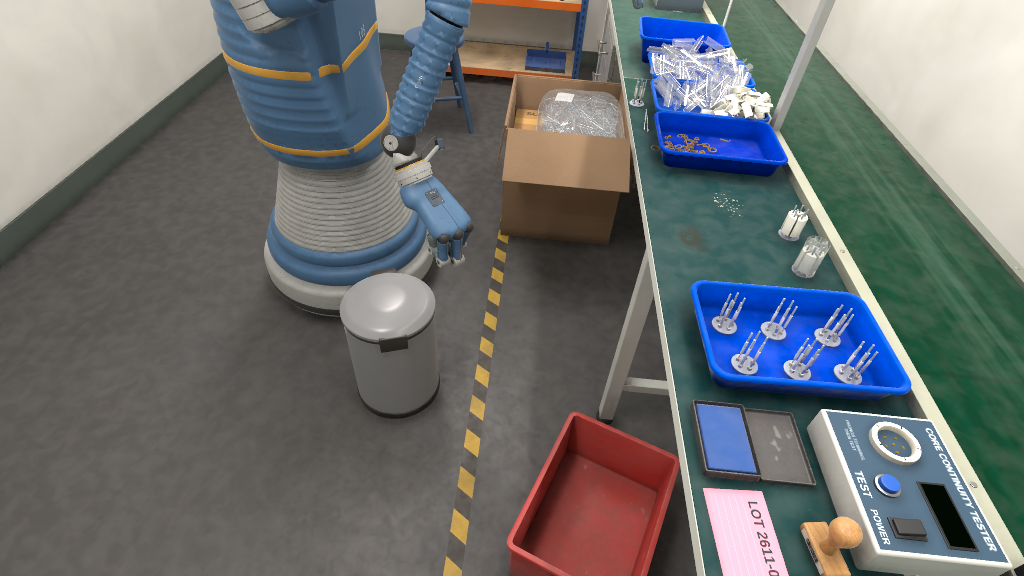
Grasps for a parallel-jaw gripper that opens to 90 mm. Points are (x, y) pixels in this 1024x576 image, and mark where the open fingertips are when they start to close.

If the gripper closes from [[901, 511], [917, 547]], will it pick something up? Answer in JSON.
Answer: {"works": true}

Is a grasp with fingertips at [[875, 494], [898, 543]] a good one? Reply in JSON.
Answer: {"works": false, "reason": "slips"}

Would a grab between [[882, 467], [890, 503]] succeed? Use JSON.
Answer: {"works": true}

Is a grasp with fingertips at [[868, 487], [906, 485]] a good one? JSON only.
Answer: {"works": true}

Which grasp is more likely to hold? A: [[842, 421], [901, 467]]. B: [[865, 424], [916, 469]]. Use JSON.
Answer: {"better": "B", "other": "slips"}

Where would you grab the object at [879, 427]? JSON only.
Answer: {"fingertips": [[864, 421], [923, 469]]}

